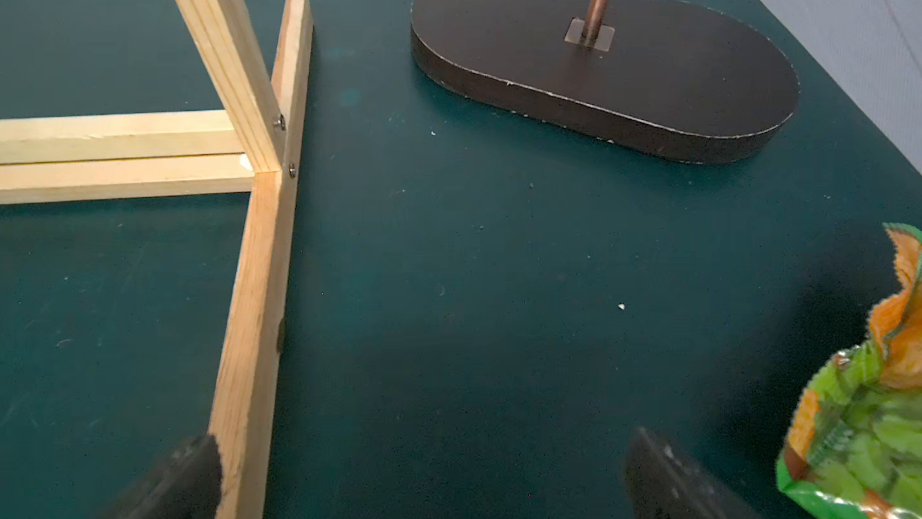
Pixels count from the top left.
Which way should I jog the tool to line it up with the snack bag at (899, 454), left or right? Right, as far as I can tell.
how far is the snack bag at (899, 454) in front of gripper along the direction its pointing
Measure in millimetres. The snack bag at (899, 454): 17 millimetres.
